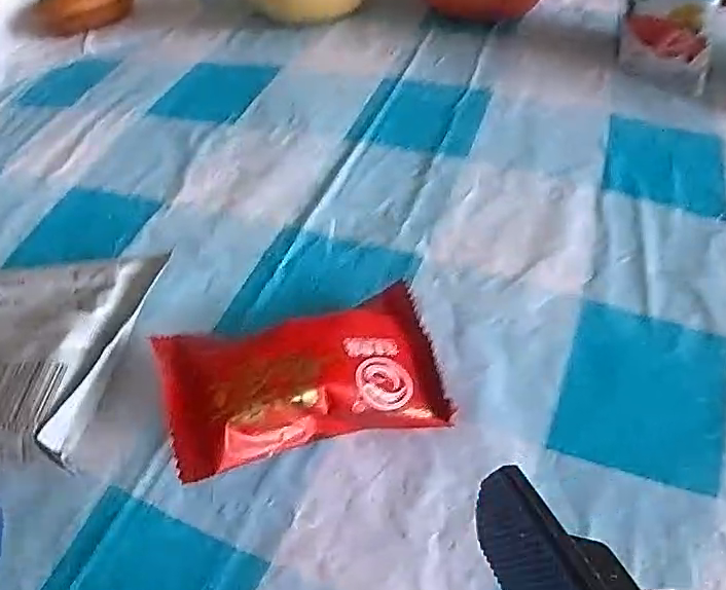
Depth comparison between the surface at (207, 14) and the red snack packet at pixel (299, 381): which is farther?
surface at (207, 14)

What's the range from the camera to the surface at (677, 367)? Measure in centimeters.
18.0

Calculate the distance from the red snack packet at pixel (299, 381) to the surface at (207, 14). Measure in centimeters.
31.3

